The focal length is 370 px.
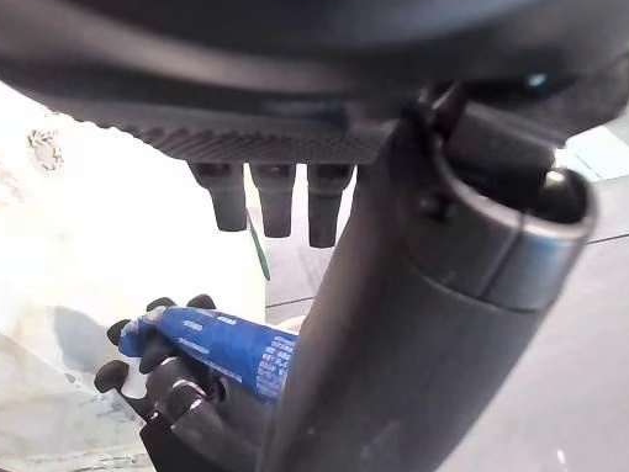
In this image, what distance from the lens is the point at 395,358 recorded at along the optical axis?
62 millimetres

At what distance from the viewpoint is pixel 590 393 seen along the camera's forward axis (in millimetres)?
765

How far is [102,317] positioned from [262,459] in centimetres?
22.2

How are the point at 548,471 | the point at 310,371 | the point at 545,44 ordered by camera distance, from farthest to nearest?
the point at 548,471 → the point at 310,371 → the point at 545,44

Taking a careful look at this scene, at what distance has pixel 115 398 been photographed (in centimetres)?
25.8

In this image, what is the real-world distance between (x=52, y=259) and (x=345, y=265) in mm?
247

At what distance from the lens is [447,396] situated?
0.063 meters

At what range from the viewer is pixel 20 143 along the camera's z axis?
0.242 m

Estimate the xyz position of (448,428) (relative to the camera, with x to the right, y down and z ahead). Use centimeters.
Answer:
(2.5, 3.7, 6.8)

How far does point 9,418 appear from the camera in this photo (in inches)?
8.84

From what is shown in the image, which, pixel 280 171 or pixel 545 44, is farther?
pixel 280 171

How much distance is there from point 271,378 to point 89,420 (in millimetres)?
172

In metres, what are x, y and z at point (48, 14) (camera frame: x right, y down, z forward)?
(-0.031, -0.026, 0.047)

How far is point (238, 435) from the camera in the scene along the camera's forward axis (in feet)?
0.572

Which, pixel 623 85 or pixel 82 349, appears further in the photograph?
pixel 82 349

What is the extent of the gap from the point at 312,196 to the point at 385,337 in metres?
0.088

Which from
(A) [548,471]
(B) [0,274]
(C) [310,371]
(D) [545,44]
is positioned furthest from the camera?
(A) [548,471]

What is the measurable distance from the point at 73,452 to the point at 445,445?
308 mm

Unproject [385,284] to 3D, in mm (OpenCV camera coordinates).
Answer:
(11, 8, 59)

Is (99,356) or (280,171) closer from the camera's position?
(280,171)

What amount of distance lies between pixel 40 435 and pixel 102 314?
8.7 centimetres

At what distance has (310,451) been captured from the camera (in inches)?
3.25

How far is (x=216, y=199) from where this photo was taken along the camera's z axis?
5.54 inches
